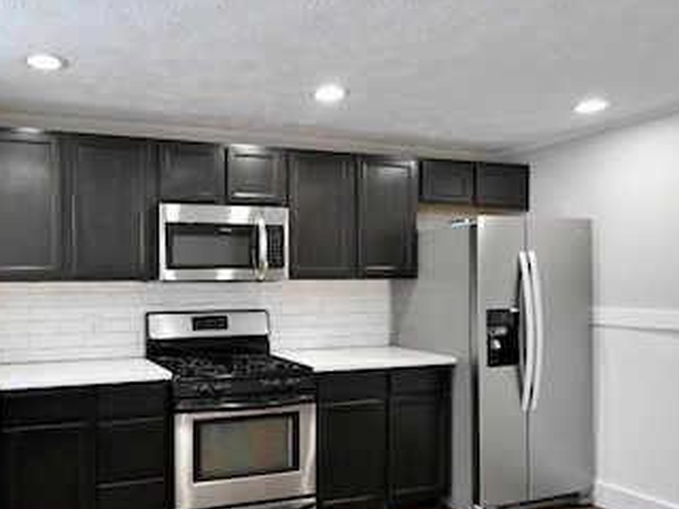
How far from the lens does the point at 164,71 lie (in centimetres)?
255

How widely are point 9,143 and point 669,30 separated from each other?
9.45 feet

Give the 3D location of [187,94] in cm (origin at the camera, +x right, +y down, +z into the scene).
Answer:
(-78, -80, 289)

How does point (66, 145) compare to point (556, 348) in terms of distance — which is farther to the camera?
point (556, 348)

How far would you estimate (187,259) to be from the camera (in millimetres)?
3161

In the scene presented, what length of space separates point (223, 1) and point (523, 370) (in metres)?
2.70

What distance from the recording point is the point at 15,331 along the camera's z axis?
116 inches

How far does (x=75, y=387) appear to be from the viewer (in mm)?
2555

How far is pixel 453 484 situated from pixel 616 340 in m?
1.32

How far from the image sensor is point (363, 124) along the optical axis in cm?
367

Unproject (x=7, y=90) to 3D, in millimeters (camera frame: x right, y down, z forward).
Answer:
(-1615, -806, 2626)

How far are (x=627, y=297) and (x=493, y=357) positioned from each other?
34.9 inches

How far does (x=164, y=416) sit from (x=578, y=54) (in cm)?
246

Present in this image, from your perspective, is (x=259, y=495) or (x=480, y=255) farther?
(x=480, y=255)

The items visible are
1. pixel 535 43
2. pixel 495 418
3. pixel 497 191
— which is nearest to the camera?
pixel 535 43

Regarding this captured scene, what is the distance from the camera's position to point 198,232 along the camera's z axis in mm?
3200

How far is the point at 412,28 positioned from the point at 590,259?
7.45 ft

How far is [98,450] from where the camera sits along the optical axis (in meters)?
2.62

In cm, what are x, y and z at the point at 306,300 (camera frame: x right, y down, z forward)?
(-25, 32, 395)

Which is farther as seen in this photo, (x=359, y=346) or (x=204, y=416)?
(x=359, y=346)

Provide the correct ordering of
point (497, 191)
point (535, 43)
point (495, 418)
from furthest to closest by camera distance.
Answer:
point (497, 191), point (495, 418), point (535, 43)

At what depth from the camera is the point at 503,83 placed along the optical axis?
10.0ft

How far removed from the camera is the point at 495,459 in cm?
356
